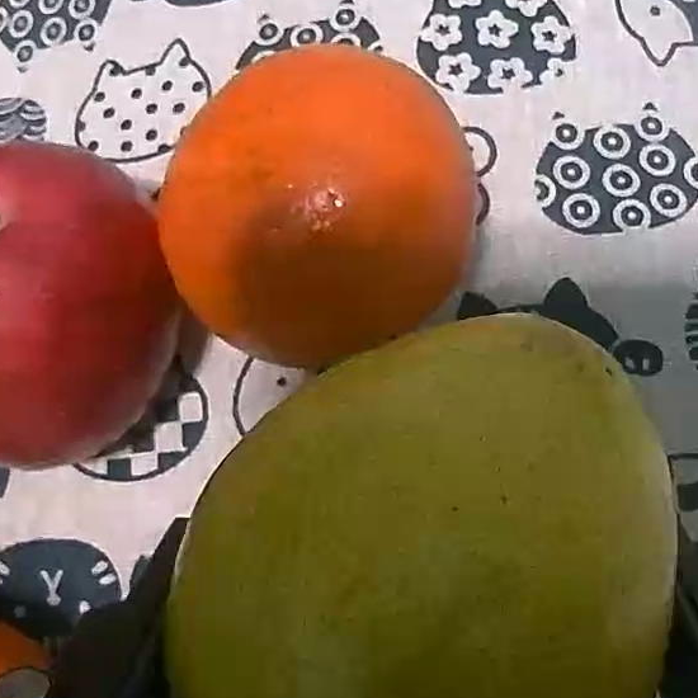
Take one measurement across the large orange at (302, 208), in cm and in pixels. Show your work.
True size ≈ 6.2 cm
Endpoints: (167, 263), (466, 143)
Size in the image = sqrt((466 - 167)^2 + (263 - 143)^2) = 322 px
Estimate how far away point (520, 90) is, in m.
0.192
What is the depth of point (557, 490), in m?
0.076
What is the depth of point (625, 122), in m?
0.187
